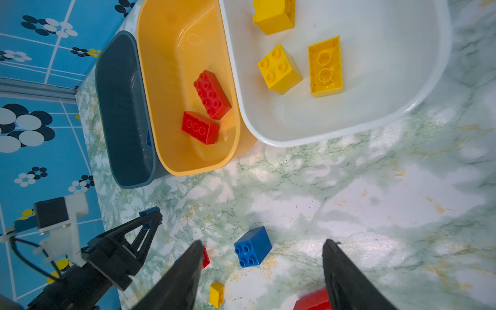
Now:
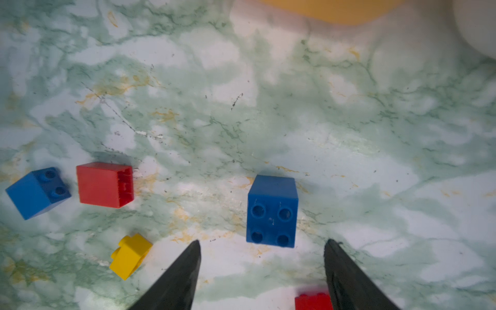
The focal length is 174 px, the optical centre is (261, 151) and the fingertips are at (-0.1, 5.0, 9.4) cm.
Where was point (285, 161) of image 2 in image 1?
[256, 218]
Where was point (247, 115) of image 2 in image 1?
[233, 203]
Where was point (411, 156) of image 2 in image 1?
[307, 191]
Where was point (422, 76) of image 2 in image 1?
[288, 152]
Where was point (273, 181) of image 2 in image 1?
[254, 230]
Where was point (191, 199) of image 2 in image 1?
[230, 254]
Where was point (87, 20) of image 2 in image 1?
[175, 191]
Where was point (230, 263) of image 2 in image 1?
[259, 287]
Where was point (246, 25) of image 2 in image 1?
[218, 168]
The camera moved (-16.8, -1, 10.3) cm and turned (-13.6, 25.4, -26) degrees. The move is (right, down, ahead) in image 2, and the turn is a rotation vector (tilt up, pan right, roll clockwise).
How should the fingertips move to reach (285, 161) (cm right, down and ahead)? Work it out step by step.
Match in image 1: (256, 218)
Lens distortion: small
Corrected for the turn = (256, 218) rotated by (13.6, -25.4, 26) degrees = (154, 153)
Shift in x = 154 - 285 = -131 px
Pixels from centre = 154 - 261 = -107 px
Depth = (focal length · move right - pixels from centre · move ahead) / shift = (174 · (-16.8) - (-107) · 10.3) / (-131) = (-2923.2 - (-1102.1)) / (-131) = -1821.1 / (-131) = 13.9 cm
Right of the camera = (x - centre x) · depth / focal length = (285 - 261) · 13.9 / 174 = 1.9 cm
Down from the camera = (y - centre y) · depth / focal length = (161 - 151) · 13.9 / 174 = 0.8 cm
From the fingertips = (right, down, depth) - fingertips = (1.9, 0.8, 13.9) - (-0.1, 5.0, 9.4) = (2.0, -4.2, 4.5) cm
Between the fingers? no
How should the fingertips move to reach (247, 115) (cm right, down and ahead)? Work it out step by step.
Match in image 1: (233, 203)
Lens distortion: small
Corrected for the turn = (233, 203) rotated by (13.6, -25.4, 26) degrees = (131, 127)
Shift in x = 131 - 247 = -116 px
Pixels from centre = 131 - 261 = -130 px
Depth = (focal length · move right - pixels from centre · move ahead) / shift = (174 · (-16.8) - (-130) · 10.3) / (-116) = (-2923.2 - (-1339)) / (-116) = -1584.2 / (-116) = 13.7 cm
Right of the camera = (x - centre x) · depth / focal length = (247 - 261) · 13.7 / 174 = -1.1 cm
Down from the camera = (y - centre y) · depth / focal length = (115 - 151) · 13.7 / 174 = -2.8 cm
From the fingertips = (right, down, depth) - fingertips = (-1.1, -2.8, 13.7) - (-0.1, 5.0, 9.4) = (-1.0, -7.8, 4.3) cm
Between the fingers? no
